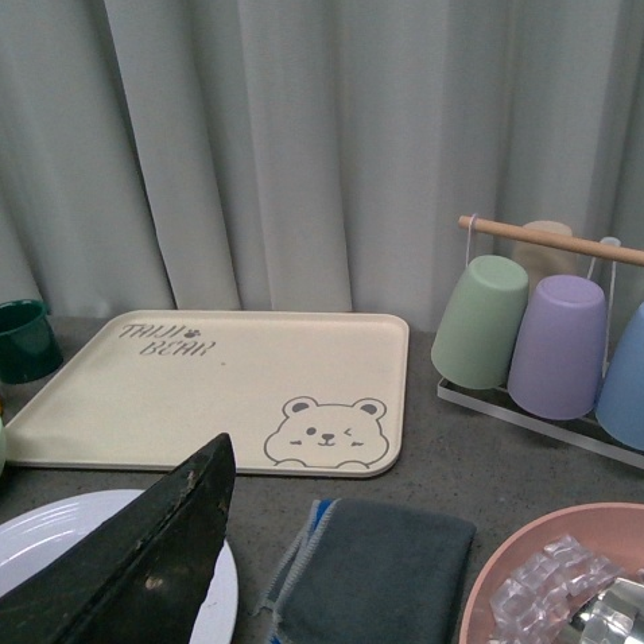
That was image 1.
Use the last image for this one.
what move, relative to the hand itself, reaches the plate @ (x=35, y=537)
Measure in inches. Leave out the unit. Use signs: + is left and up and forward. [11.3, -10.7, 7.6]
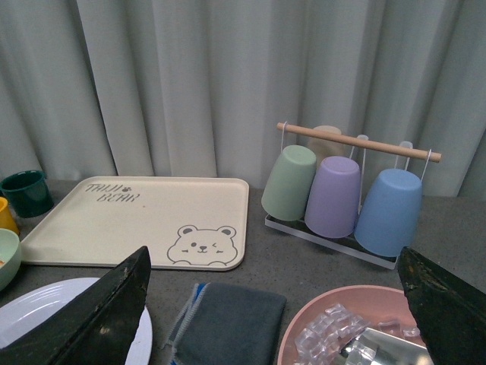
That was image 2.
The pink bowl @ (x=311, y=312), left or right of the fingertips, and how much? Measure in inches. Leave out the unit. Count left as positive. -2.4
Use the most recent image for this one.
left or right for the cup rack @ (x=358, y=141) right
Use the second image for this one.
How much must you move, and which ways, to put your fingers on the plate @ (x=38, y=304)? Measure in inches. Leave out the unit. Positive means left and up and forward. [11.3, -10.7, 7.6]
